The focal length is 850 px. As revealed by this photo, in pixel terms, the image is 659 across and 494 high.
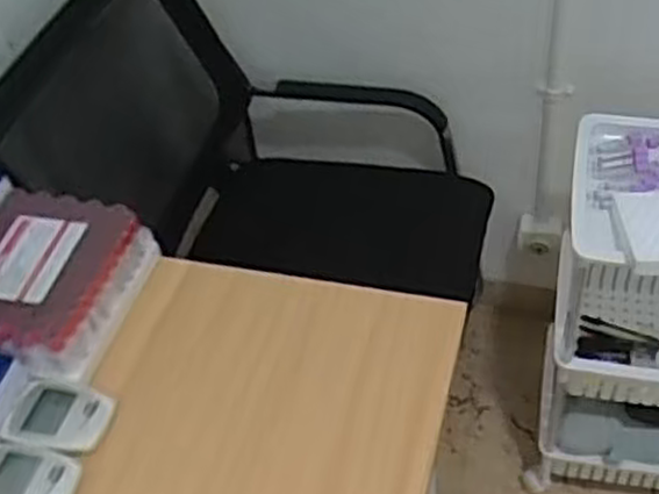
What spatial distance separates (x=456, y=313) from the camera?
2.868ft

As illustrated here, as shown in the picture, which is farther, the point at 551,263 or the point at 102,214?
the point at 551,263

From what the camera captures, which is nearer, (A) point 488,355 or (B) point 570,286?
(B) point 570,286

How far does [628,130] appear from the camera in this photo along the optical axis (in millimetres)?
1071

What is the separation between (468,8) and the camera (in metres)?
1.010

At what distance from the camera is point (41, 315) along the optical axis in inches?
32.16

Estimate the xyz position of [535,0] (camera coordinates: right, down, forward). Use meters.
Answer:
(0.245, -0.295, 0.977)

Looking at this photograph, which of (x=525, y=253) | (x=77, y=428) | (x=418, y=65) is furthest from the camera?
(x=525, y=253)

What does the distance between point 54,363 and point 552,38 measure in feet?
2.232

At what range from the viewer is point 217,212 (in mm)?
1464

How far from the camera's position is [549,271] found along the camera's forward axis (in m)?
1.468

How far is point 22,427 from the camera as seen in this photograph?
81.7 cm

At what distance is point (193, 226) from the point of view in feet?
4.841

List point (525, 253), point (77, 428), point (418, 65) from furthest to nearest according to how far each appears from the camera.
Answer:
point (525, 253) → point (418, 65) → point (77, 428)

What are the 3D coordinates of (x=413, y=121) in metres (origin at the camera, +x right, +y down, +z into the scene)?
(0.128, -0.189, 1.273)

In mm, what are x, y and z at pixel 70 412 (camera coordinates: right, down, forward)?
(-221, 143, 819)

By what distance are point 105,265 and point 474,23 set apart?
528mm

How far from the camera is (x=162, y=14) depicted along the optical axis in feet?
3.841

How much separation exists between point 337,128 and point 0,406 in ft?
2.166

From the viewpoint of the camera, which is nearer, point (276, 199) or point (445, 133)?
point (445, 133)

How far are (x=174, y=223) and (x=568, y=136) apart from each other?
657 mm

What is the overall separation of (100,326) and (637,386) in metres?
0.720

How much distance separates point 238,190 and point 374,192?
8.68 inches
